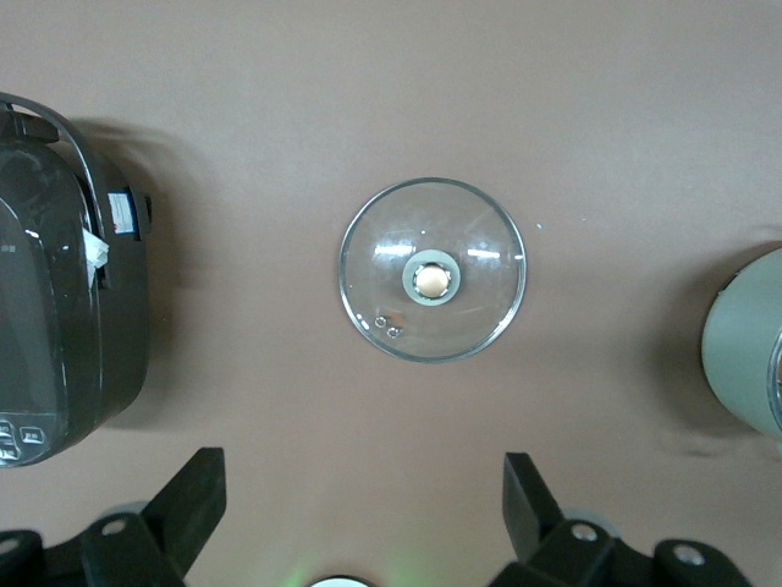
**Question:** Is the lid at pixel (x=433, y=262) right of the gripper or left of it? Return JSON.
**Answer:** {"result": "right"}

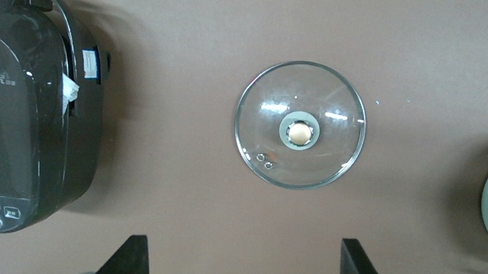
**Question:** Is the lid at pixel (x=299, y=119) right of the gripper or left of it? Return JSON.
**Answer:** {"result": "right"}

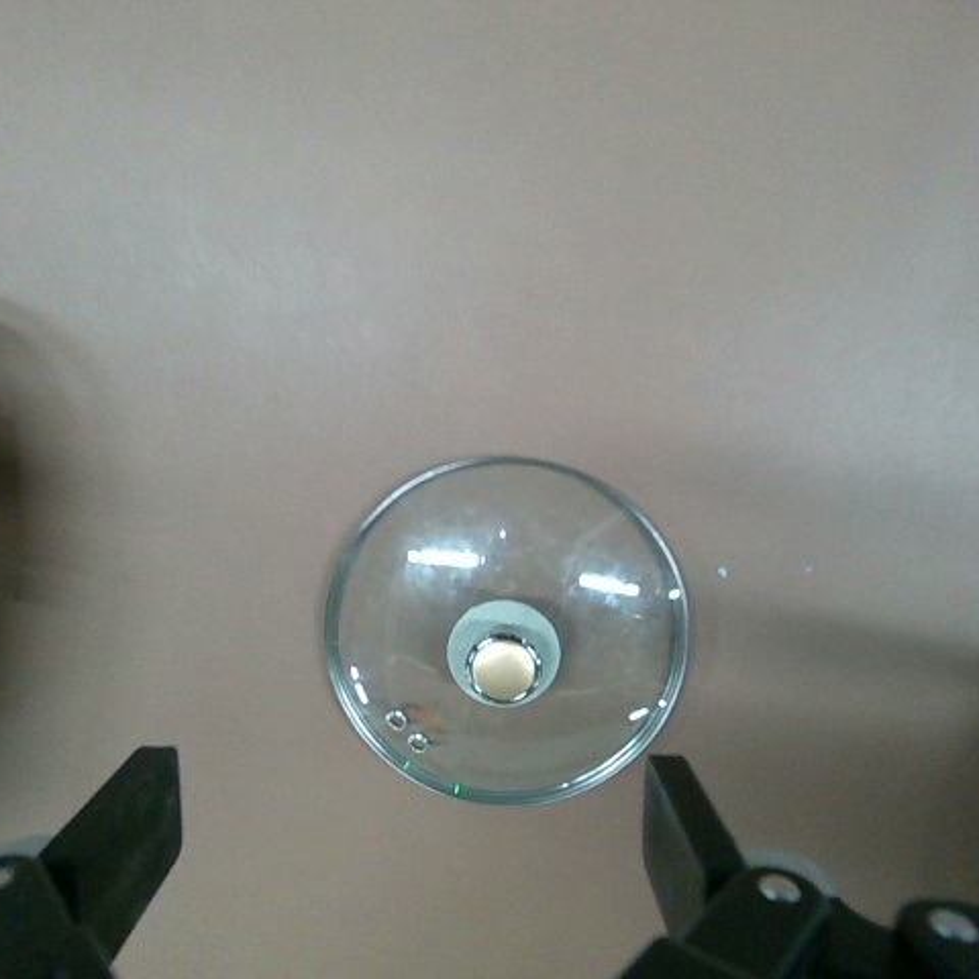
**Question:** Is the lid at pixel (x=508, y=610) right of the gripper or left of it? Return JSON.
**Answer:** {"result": "right"}

